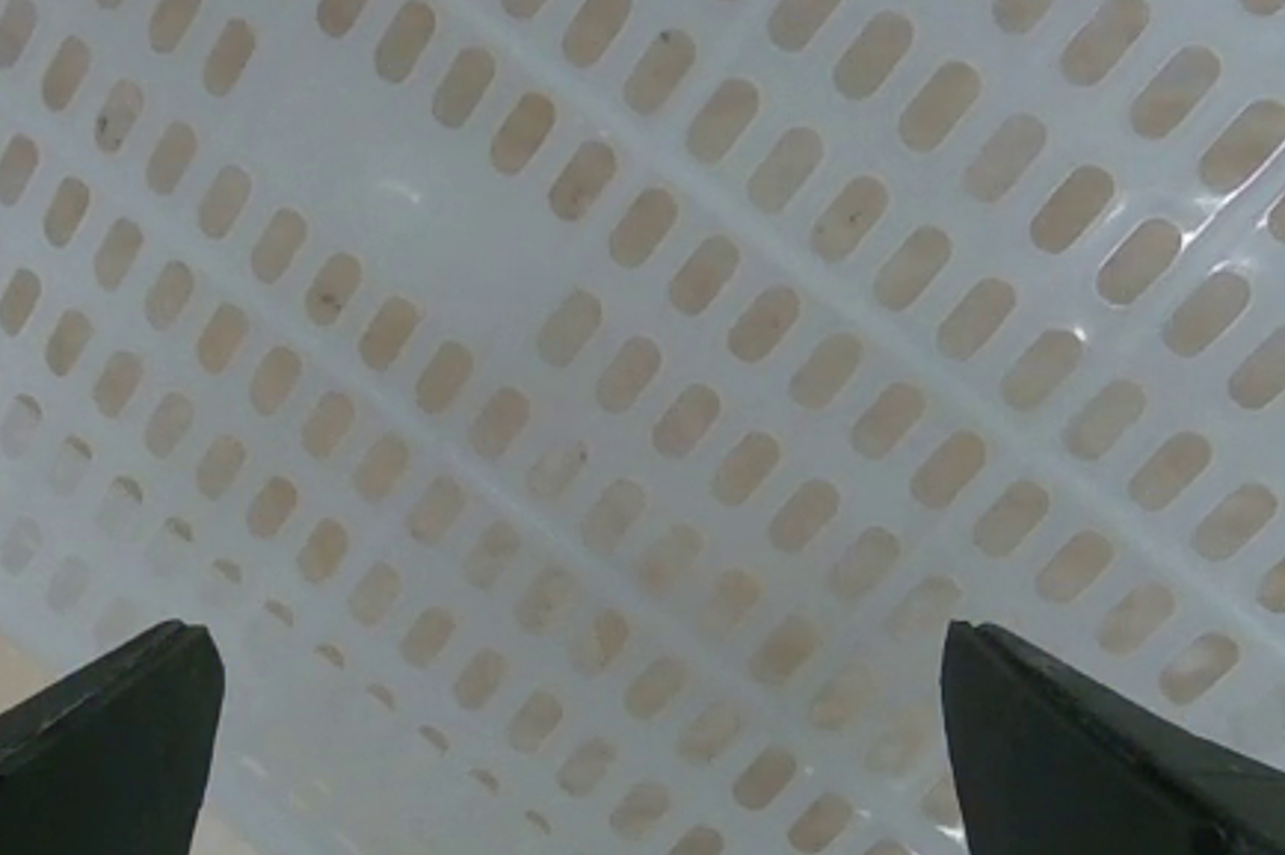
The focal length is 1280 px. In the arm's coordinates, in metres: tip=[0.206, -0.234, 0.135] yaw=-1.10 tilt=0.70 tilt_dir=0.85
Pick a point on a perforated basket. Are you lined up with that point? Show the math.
Perforated basket: at (584, 244)
Spot straight below the gripper: (748, 460)
Gap right in the picture ≈ -0.034 m
Gap up in the picture ≈ 0.043 m
Picture right, in the arm's axes = (cos(yaw), sin(yaw)) = (cos(-1.10), sin(-1.10)) = (0.454, -0.891)
Picture up, in the arm's axes = (-sin(yaw), cos(yaw)) = (0.891, 0.454)
Move = gap right · picture right + gap up · picture up = -0.034 · (0.454, -0.891) + 0.043 · (0.891, 0.454) = (0.023, 0.050) m
New position = tip + move = (0.206, -0.234) + (0.023, 0.050) = (0.229, -0.184) m
Length of the move = √(0.023² + 0.050²) = 0.055 m
Lined up (within 0.02 m)? 0.055 ≥ 0.02, so no
